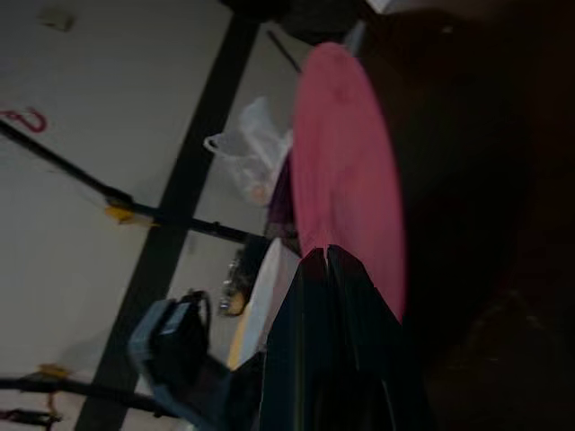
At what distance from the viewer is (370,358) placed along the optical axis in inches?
2.59

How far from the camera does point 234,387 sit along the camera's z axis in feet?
0.80

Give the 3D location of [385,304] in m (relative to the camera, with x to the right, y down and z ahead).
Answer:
(0.021, 0.021, 0.079)

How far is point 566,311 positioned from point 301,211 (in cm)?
17.5

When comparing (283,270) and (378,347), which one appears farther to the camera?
(283,270)

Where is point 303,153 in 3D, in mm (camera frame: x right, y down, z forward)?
(11, -38, 254)

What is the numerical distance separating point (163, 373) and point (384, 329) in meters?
0.19

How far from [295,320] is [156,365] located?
0.18 metres

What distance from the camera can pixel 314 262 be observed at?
0.10m

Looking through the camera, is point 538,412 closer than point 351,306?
No

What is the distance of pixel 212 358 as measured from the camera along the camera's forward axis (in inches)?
10.13

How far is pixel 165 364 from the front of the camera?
21.9 cm

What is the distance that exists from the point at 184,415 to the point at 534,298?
204 mm

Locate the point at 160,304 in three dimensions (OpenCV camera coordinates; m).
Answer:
(-0.086, 0.066, 0.248)

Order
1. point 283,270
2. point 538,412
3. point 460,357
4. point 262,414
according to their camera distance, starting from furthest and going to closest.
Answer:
point 283,270 → point 460,357 → point 538,412 → point 262,414

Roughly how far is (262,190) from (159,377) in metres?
0.60

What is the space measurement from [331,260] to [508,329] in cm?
8.5

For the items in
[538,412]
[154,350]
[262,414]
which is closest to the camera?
[262,414]

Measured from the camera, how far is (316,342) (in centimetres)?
7.0

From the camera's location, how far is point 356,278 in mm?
84

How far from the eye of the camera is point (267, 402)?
63 mm

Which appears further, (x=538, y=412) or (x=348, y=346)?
(x=538, y=412)

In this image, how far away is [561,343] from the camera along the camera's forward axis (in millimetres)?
112
